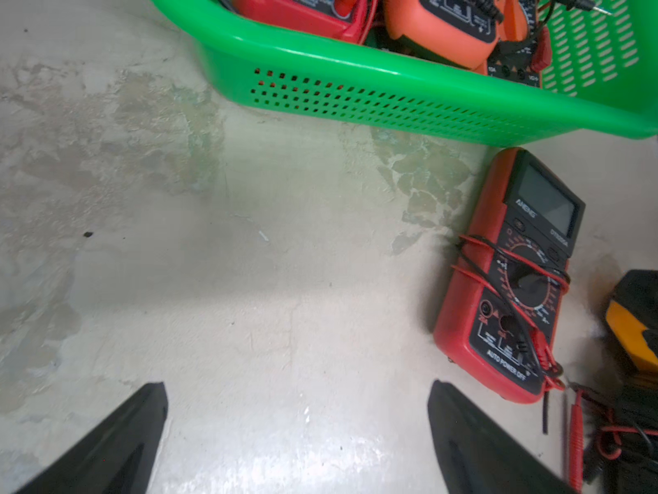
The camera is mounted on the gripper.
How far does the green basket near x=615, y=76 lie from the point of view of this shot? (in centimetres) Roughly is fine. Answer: 22 centimetres
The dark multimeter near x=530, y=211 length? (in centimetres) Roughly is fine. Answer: 18 centimetres
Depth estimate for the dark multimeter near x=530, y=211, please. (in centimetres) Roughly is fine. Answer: 23 centimetres
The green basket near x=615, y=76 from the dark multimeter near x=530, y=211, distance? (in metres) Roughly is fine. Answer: 0.12 metres
